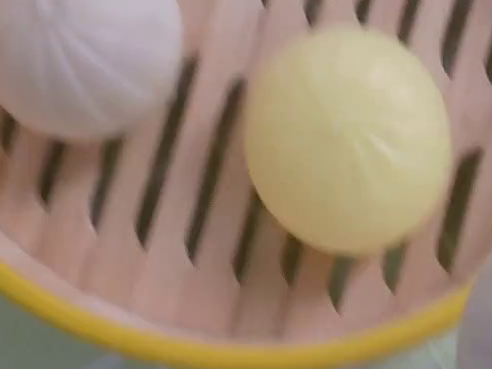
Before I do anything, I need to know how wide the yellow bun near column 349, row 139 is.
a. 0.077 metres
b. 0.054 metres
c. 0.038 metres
b.
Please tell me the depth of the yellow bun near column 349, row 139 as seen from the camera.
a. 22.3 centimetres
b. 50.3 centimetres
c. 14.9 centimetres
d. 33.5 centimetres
a.
